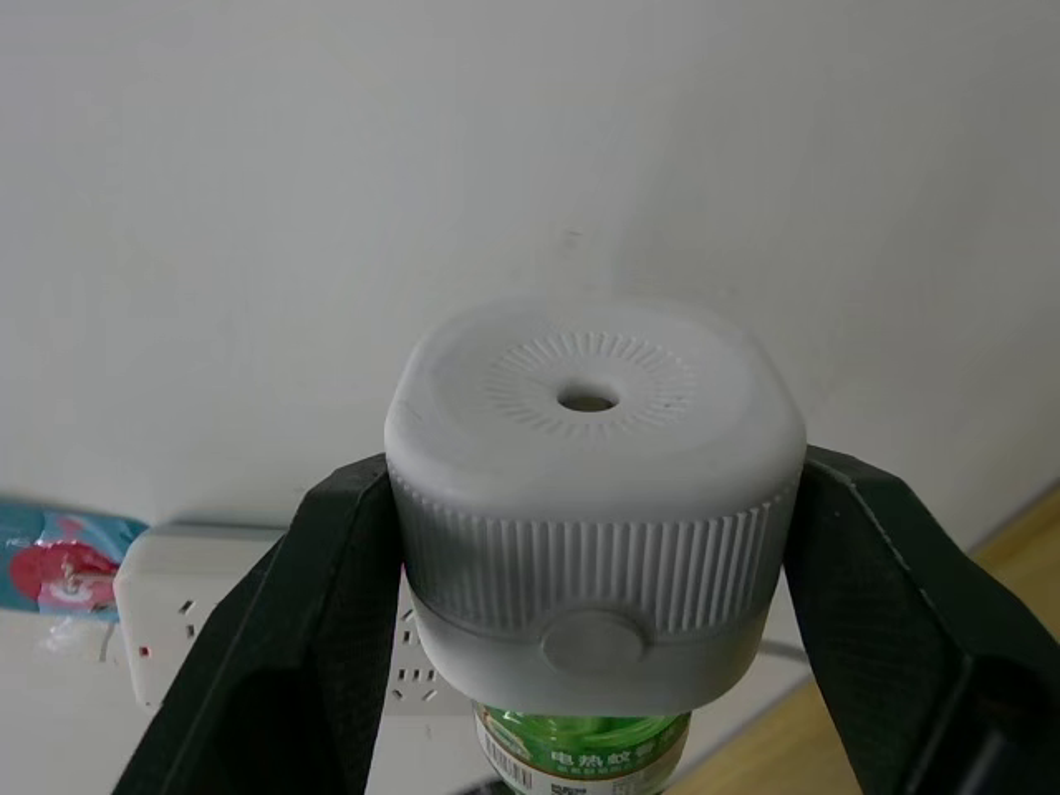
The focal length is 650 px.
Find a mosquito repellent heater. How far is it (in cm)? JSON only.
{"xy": [593, 471], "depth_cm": 7.2}
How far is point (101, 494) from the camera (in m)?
0.280
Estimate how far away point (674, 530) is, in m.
0.073
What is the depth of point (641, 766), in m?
0.104
